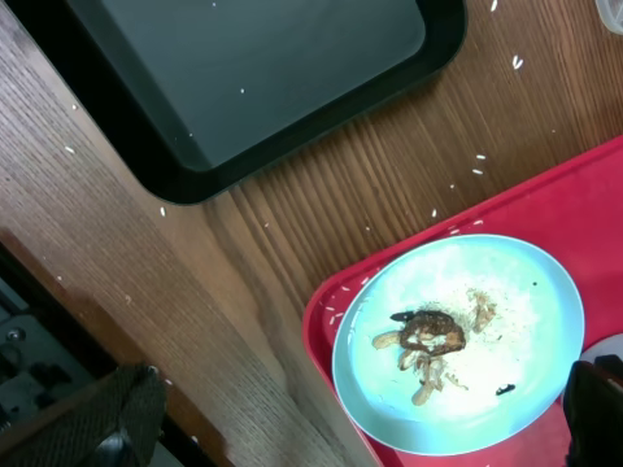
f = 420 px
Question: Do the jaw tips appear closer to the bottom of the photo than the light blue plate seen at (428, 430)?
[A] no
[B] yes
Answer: A

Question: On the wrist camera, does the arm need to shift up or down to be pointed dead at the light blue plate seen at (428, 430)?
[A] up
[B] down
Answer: B

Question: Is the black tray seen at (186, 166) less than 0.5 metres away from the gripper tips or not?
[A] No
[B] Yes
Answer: B

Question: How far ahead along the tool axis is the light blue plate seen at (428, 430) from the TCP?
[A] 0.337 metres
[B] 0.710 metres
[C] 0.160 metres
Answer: C

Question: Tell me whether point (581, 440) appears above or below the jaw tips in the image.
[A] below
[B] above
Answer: A

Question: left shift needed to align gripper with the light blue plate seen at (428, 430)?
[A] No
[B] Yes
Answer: A

